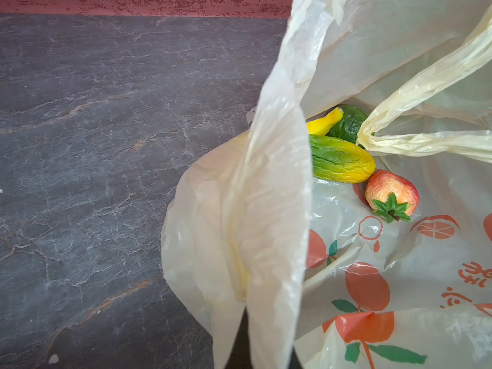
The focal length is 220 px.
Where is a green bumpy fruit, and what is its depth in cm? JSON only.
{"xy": [341, 162], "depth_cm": 27.0}
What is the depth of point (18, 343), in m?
0.178
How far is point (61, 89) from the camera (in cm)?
33.1
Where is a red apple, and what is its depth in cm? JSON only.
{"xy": [392, 197], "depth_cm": 25.2}
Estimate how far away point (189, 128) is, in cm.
32.3
